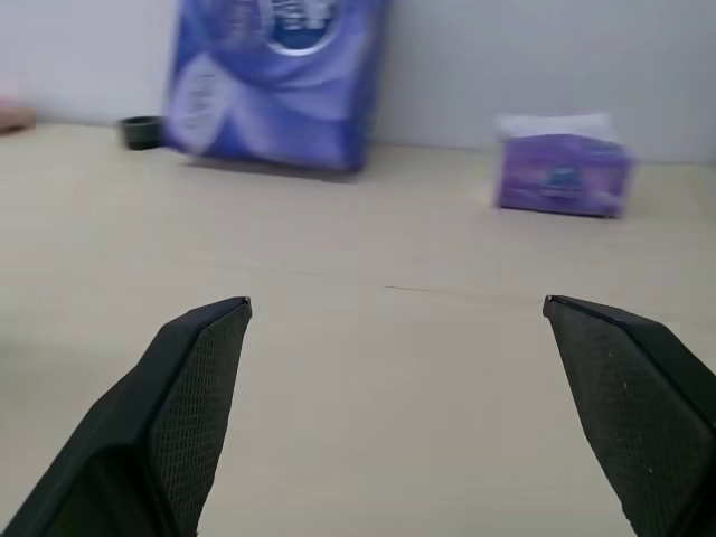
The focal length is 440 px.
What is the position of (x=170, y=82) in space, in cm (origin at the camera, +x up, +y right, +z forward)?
(22.9, -22.5, 53.4)

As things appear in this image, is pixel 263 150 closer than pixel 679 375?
No

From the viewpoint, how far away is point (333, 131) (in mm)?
487

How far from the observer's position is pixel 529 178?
1.448 feet

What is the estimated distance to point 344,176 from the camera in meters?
0.528

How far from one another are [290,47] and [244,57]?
0.057m

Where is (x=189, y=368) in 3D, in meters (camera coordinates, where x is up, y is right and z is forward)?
(-0.015, -0.026, 0.069)

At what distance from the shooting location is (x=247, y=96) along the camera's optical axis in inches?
19.96

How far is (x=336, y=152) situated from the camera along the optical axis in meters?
0.488

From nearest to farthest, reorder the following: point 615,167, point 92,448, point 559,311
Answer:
point 92,448 → point 559,311 → point 615,167

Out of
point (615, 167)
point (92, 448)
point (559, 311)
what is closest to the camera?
point (92, 448)

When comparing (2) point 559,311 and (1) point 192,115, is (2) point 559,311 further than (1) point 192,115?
No

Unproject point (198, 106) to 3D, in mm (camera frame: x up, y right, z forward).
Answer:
(194, -186, 522)

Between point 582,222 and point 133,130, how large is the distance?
580 millimetres

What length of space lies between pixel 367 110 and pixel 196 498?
51.8 cm

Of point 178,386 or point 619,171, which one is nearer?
point 178,386

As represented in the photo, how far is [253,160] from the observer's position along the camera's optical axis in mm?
523

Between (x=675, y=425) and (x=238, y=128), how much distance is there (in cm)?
51.8

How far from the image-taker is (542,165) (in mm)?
435

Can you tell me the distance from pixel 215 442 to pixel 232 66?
0.523 meters

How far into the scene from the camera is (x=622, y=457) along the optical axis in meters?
0.074

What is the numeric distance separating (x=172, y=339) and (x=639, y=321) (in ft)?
0.265

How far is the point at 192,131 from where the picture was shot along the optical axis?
0.524 m
